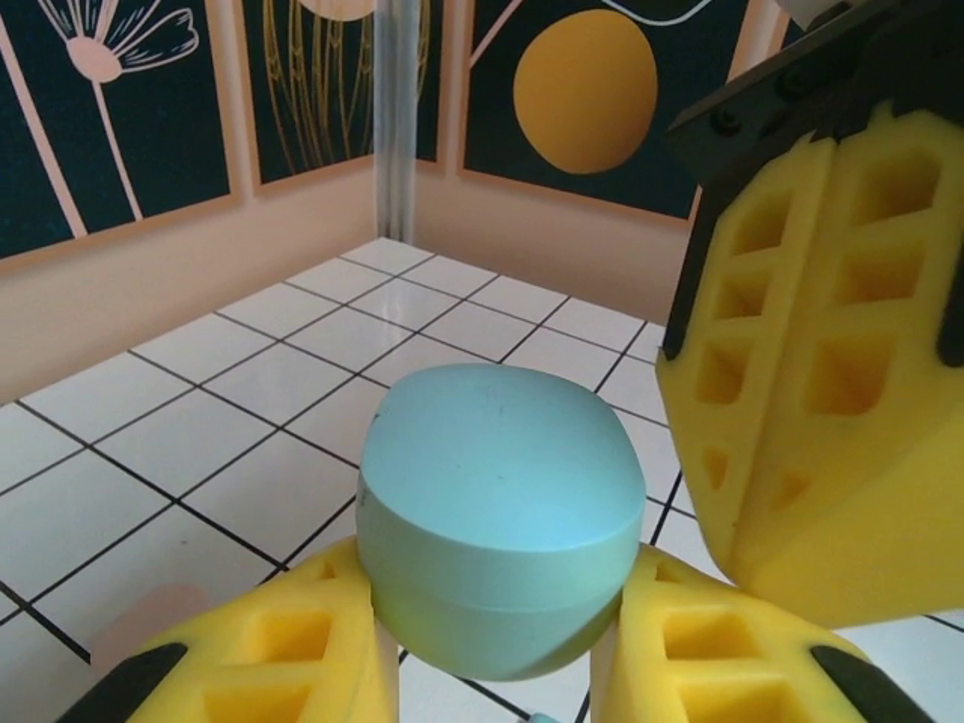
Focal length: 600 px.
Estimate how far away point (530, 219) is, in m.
0.80
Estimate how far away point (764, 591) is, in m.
0.07
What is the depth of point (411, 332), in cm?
64.3
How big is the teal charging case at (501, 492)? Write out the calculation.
True span: about 4.5 cm
Opposite edges: (476, 678), (518, 369)
Span in pixels = sqrt((518 - 476)^2 + (678 - 369)^2) = 312 px
